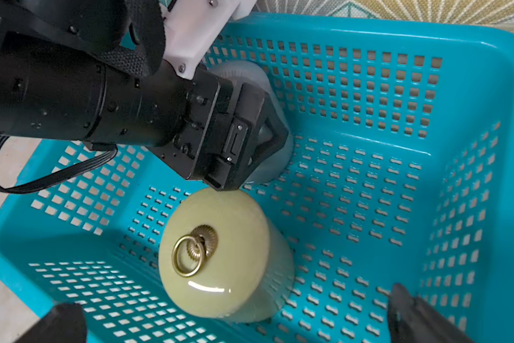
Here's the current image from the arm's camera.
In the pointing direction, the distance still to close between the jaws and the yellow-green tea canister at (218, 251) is 99 millimeters.
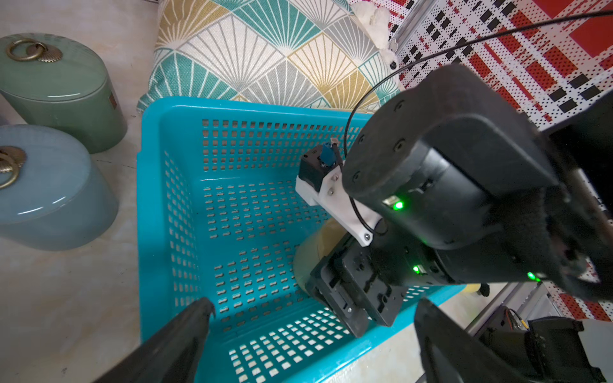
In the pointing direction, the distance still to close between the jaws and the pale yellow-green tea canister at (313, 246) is 132 millimeters.
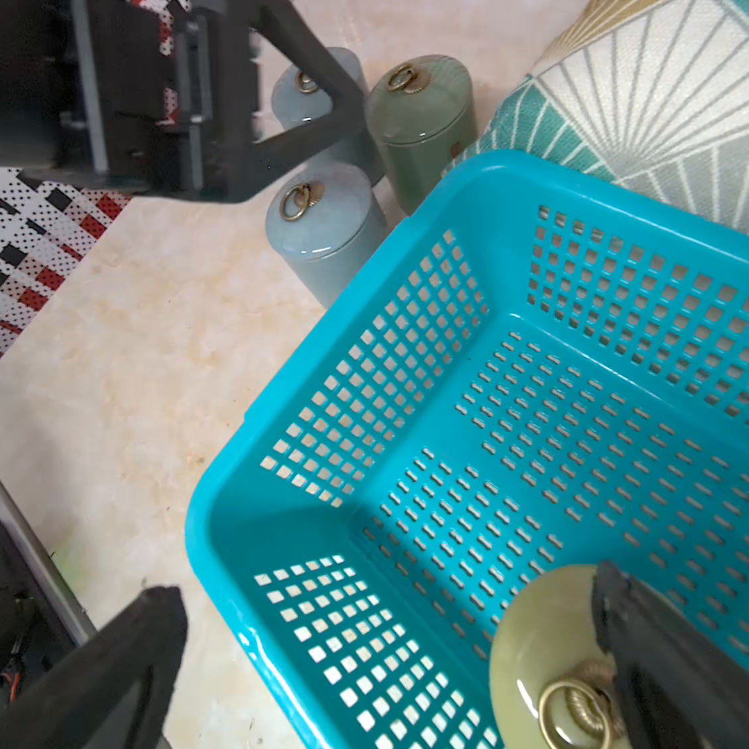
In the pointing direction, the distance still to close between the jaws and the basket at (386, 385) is 184 millimeters.
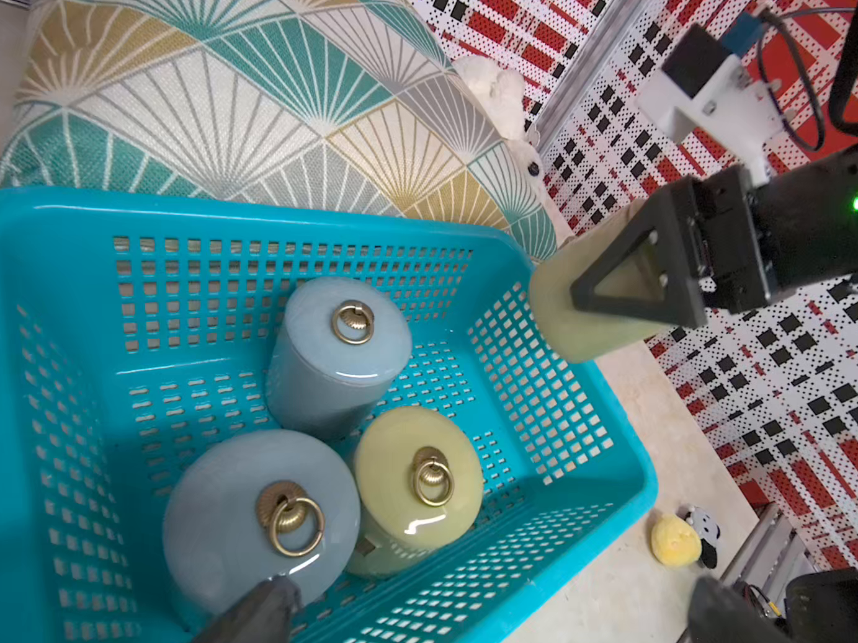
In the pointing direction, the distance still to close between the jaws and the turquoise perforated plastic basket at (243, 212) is 192 millimeters.
